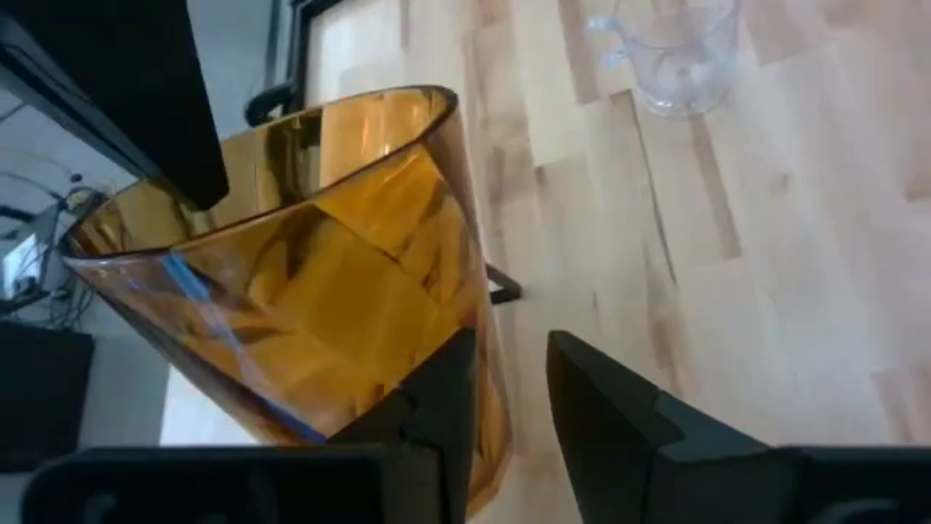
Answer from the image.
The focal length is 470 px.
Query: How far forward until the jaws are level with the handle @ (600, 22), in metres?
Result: 0.343 m
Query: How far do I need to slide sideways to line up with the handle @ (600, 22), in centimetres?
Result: 9.8 cm right
